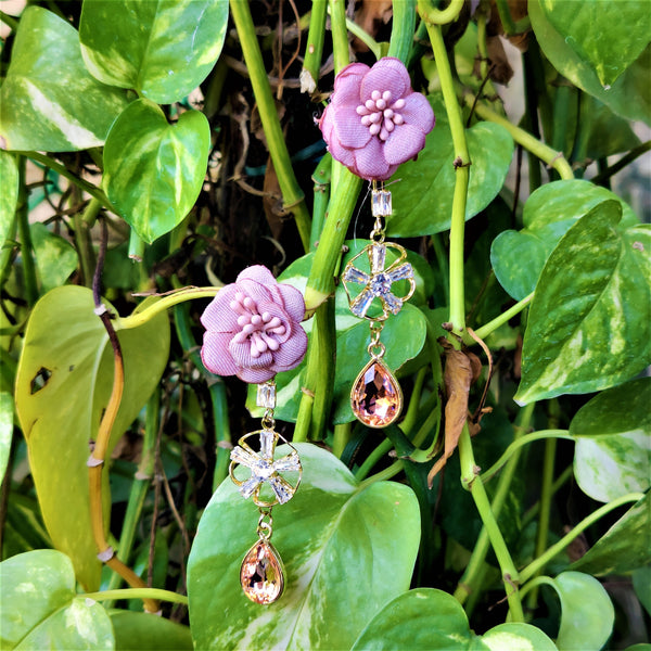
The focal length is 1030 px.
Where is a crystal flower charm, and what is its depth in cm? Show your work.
Position in the image: (265, 470)
Edge pixels: (247, 434), (283, 503)
Apparent size = √((283 − 247)² + (503 − 434)²) = 78 px
Physical size ≈ 1.8 cm
Depth = focal length × physical size ÷ apparent size = 1030 × 1.8 ÷ 78 = 23.8 cm
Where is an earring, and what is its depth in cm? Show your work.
Position in the image: (377, 285)
Edge pixels: (374, 426), (377, 183)
Apparent size = √((377 − 374)² + (426 − 183)²) = 243 px
Physical size ≈ 5.7 cm
Depth = focal length × physical size ÷ apparent size = 1030 × 5.7 ÷ 243 = 24.2 cm
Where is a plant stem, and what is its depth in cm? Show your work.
Position in the image: (458, 182)
Edge pixels: (451, 3), (461, 332)
Apparent size = √((461 − 451)² + (332 − 3)²) = 329 px
Physical size ≈ 8.1 cm
Depth = focal length × physical size ÷ apparent size = 1030 × 8.1 ÷ 329 = 25.4 cm
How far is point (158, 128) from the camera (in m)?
0.27
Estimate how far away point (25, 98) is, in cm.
27.6
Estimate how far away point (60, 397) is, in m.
0.29
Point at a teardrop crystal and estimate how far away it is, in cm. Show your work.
Position in the image: (377, 395)
Edge pixels: (373, 359), (379, 426)
Apparent size = √((379 − 373)² + (426 − 359)²) = 67 px
Physical size ≈ 1.6 cm
Depth = focal length × physical size ÷ apparent size = 1030 × 1.6 ÷ 67 = 24.6 cm
